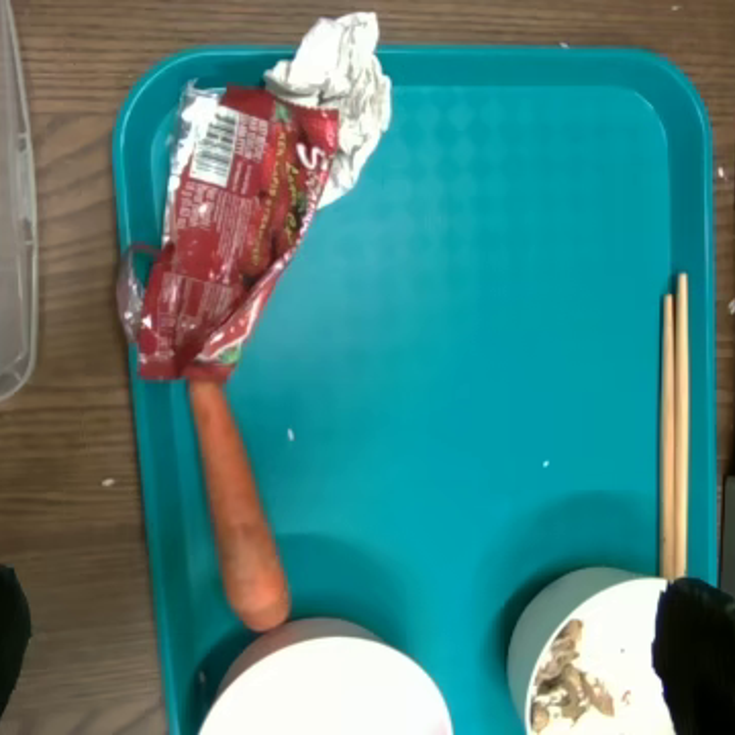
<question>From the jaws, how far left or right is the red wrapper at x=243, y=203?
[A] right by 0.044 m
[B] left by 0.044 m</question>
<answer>B</answer>
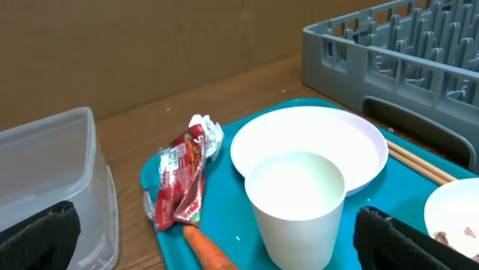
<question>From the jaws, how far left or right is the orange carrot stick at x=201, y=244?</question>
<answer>left by 0.014 m</answer>
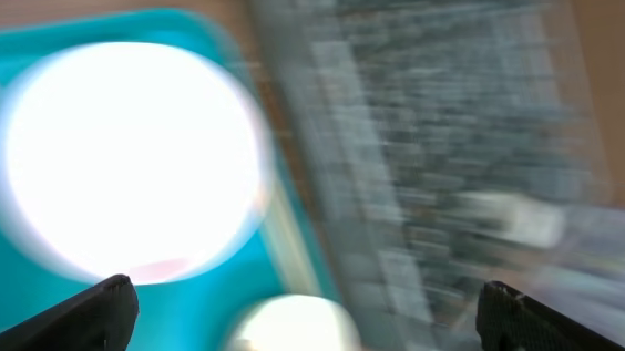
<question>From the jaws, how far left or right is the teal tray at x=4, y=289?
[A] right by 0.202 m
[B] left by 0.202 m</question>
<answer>B</answer>
